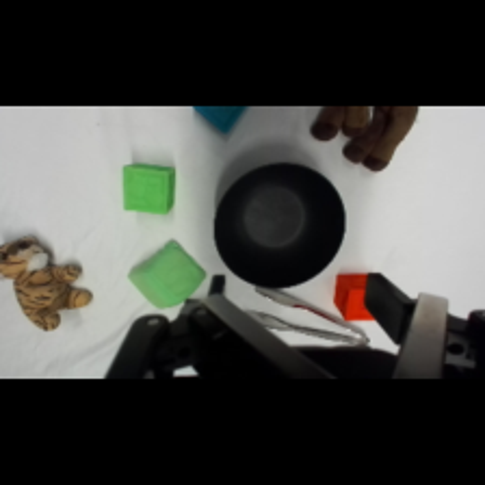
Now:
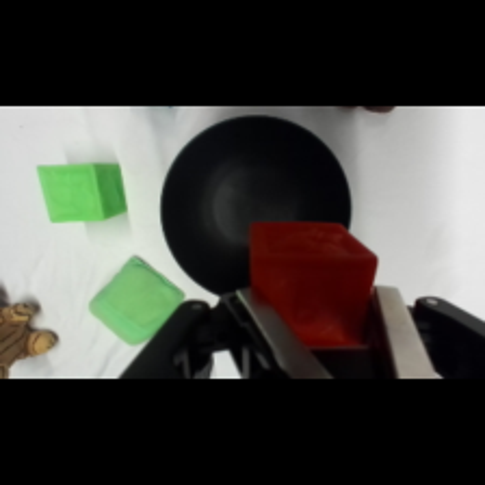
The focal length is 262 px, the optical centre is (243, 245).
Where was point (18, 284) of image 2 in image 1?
[66, 249]
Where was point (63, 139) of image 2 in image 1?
[132, 140]
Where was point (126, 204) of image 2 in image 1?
[174, 200]
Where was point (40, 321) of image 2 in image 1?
[79, 281]
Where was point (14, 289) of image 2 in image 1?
[61, 252]
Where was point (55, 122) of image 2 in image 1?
[128, 125]
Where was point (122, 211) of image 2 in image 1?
[172, 205]
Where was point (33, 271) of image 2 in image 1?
[82, 240]
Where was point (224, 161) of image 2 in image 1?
[258, 182]
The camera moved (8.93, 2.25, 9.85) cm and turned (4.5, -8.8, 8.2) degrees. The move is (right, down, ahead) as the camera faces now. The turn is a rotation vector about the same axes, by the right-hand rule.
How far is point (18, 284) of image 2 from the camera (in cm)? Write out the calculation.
Same point in image 1: (66, 249)
Lens distortion: small
Without the rotation = (66, 249) rotated by (-4.5, 8.8, -8.2) degrees = (122, 289)
Parallax in x = 122 − 18 = 104 px
Pixels from centre = 122 − 243 = -121 px
Depth = (focal length × move right − pixels from centre × move ahead) ÷ parallax = (262 × 8.93 − (-121) × 9.85) ÷ 104 = (2339.66 − (-1191.85)) ÷ 104 = 3531.51 ÷ 104 = 34.0 cm
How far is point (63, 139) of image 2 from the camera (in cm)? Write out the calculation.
Same point in image 1: (132, 140)
Lens distortion: small
Without the rotation = (132, 140) rotated by (-4.5, 8.8, -8.2) degrees = (168, 181)
Parallax in x = 168 − 63 = 105 px
Pixels from centre = 168 − 243 = -75 px
Depth = (focal length × move right − pixels from centre × move ahead) ÷ parallax = (262 × 8.93 − (-75) × 9.85) ÷ 105 = (2339.66 − (-738.75)) ÷ 105 = 3078.41 ÷ 105 = 29.3 cm
